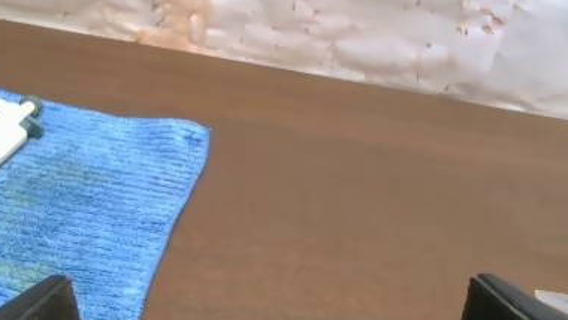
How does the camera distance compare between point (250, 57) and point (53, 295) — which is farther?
point (250, 57)

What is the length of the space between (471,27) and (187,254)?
0.45 m

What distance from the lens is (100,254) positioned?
12.12 inches

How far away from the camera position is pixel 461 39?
0.59m

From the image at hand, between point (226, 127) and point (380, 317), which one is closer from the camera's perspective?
point (380, 317)

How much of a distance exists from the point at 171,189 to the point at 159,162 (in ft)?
0.12

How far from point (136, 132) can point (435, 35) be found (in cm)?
37.9

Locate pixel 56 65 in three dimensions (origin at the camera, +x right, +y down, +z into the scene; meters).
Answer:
(-0.246, -0.102, 0.504)

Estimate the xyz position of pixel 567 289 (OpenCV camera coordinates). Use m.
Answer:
(0.210, 0.095, 0.376)

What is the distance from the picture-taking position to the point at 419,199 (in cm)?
43.5

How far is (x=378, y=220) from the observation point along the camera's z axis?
39.9cm

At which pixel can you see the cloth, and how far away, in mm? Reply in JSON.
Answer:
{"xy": [90, 214], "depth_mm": 334}

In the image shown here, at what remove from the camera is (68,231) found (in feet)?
1.04

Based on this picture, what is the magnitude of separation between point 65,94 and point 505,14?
19.86 inches

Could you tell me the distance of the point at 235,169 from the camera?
41.7 centimetres

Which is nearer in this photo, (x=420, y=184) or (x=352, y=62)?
(x=420, y=184)

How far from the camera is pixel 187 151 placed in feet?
1.36

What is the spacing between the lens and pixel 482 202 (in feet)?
1.48
